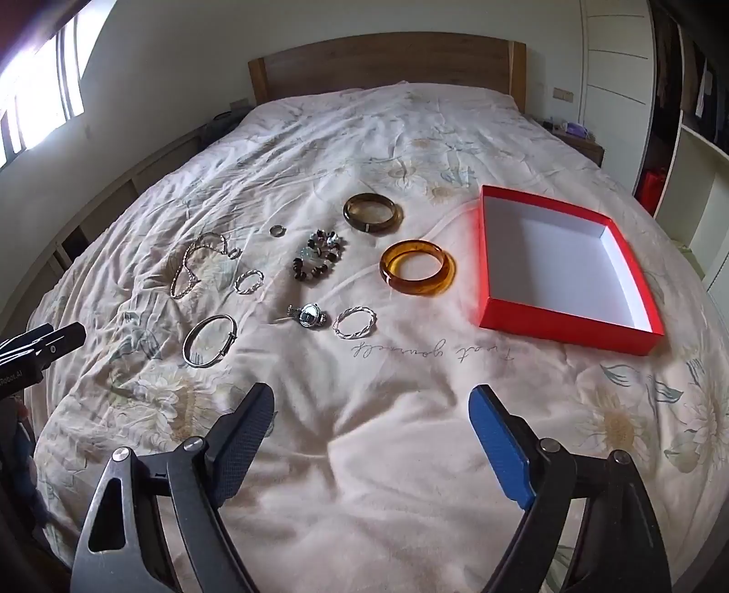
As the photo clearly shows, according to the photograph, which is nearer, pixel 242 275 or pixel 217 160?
pixel 242 275

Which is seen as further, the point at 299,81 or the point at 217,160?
the point at 299,81

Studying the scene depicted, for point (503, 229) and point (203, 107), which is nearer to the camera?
point (503, 229)

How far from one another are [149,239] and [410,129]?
720mm

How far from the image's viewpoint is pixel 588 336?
19.3 centimetres

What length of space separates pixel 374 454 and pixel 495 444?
0.369ft

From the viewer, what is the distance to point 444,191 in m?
0.38

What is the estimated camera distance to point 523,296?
254 millimetres

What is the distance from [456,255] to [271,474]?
0.902 feet

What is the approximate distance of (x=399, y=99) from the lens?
104.9 centimetres

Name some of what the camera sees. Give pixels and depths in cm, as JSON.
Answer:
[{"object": "open red box", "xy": [565, 329], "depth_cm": 19.7}, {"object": "jewelry", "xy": [318, 260], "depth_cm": 32.7}, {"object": "bed", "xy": [410, 433], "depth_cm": 17.8}]

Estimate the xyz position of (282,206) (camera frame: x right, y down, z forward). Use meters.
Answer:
(-0.141, -0.166, 0.412)

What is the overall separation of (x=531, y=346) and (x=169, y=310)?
1.295 ft

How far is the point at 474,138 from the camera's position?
0.61m

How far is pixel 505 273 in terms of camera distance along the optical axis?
10.81 inches

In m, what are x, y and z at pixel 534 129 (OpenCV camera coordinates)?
(0.640, -0.712, 0.796)

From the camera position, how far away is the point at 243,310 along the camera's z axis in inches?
11.04

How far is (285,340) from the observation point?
0.25 m
